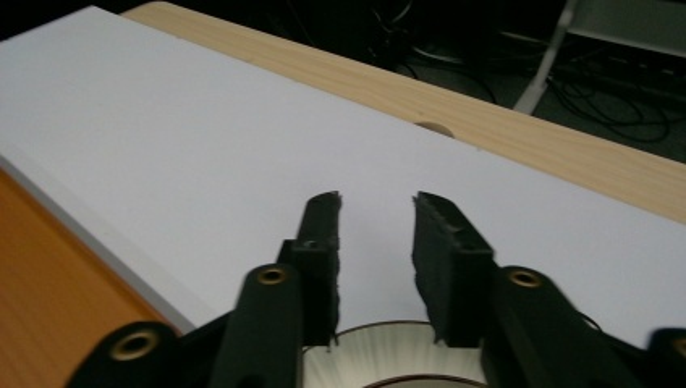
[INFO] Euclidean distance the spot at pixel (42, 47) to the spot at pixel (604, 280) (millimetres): 634
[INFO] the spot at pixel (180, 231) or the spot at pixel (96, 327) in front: spot at pixel (96, 327)
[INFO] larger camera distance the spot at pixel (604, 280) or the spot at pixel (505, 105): spot at pixel (505, 105)
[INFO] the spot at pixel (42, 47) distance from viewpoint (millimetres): 446
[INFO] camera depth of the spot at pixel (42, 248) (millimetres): 241
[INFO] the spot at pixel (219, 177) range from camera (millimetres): 278
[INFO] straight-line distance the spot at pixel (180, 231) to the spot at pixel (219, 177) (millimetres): 54
